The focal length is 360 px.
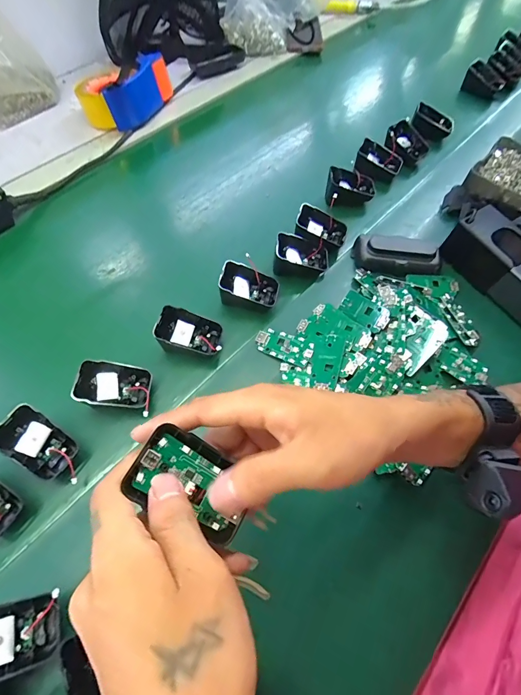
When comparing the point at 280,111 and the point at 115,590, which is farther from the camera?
the point at 280,111

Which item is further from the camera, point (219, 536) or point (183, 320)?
point (183, 320)

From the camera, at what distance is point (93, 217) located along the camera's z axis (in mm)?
667

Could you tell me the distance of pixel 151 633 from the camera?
0.142 metres

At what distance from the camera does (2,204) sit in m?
0.480

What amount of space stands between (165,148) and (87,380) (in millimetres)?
530

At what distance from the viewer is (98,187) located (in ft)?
2.087

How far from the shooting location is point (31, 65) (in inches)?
24.42

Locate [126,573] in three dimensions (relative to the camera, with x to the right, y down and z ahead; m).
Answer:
(-0.056, 0.095, 0.153)

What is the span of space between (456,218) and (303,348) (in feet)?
1.039

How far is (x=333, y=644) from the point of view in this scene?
0.957 ft

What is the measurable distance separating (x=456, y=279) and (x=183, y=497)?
42.7cm

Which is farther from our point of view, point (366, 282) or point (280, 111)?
point (280, 111)

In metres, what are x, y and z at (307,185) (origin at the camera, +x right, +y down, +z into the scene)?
(0.075, -0.258, 0.579)

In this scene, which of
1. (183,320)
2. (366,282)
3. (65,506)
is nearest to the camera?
(65,506)

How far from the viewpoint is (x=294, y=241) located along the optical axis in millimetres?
462

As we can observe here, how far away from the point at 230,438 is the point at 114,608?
0.111 meters

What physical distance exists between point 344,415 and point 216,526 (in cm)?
9.6

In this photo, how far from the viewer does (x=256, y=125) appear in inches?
36.58

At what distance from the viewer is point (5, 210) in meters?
0.487

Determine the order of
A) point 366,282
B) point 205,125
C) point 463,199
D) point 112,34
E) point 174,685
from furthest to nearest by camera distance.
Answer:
point 205,125, point 112,34, point 463,199, point 366,282, point 174,685

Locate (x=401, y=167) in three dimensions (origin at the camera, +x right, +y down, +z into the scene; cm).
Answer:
(22.2, -28.2, 57.0)
